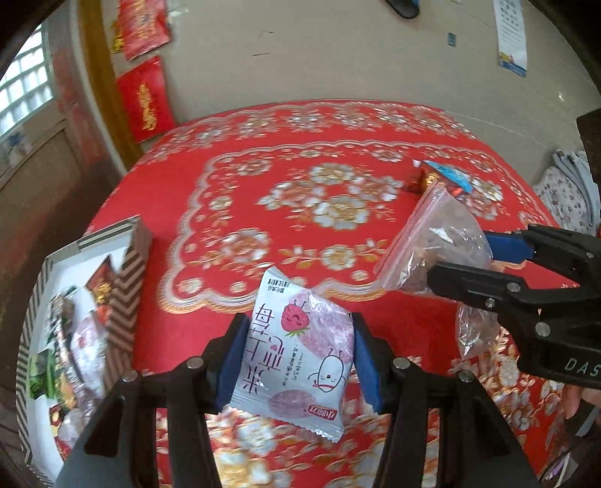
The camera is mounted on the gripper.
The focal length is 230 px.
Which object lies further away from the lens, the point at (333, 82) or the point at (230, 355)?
point at (333, 82)
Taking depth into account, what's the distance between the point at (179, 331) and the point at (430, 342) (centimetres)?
19.8
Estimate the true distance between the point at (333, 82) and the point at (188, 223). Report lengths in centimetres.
56.0
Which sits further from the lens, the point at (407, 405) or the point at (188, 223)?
point at (188, 223)
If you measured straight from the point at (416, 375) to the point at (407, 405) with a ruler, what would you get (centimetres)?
1.6
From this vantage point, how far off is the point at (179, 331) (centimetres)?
16.6
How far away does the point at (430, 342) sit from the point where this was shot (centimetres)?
14.5
